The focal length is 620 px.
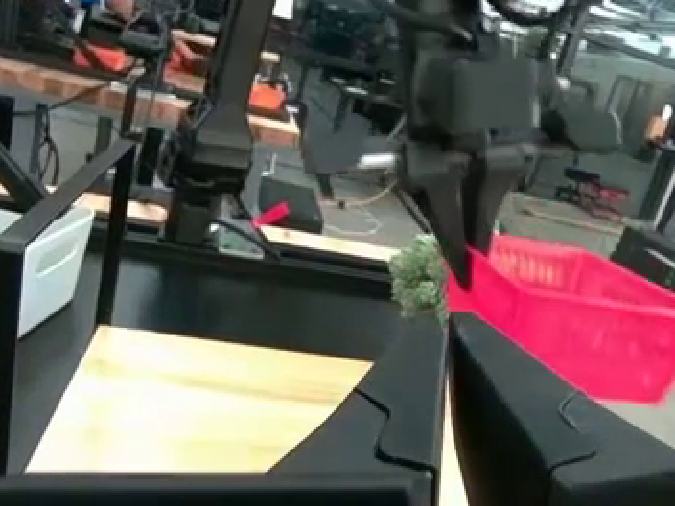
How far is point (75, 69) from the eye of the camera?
1.697 m

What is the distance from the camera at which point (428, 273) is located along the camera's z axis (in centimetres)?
55.2

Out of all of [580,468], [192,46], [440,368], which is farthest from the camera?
[192,46]

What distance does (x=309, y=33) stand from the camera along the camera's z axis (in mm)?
4405

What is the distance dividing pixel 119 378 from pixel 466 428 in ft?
1.163

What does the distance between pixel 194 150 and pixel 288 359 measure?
278mm

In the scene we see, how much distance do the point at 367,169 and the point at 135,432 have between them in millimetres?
194

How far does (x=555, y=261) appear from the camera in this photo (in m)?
0.417

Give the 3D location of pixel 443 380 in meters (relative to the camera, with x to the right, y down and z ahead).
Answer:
(0.014, 0.016, 0.081)

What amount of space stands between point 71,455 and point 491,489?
1.006ft

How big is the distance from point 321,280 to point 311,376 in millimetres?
303

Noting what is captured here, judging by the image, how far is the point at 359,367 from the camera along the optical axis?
0.489 meters

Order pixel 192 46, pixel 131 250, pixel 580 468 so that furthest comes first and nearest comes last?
pixel 192 46
pixel 131 250
pixel 580 468

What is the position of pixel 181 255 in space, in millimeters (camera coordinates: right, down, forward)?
(-168, 3, 710)

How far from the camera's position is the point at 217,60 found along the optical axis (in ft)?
2.081

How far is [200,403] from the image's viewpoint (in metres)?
0.399

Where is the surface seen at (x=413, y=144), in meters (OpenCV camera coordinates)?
(0.042, -0.060, 0.345)

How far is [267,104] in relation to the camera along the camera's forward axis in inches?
70.92

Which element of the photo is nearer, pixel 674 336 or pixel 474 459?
pixel 474 459

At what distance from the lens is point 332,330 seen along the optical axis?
25.08 inches

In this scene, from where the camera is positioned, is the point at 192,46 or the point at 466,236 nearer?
the point at 466,236

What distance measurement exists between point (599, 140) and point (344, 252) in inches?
20.57

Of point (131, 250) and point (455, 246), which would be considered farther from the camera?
point (131, 250)
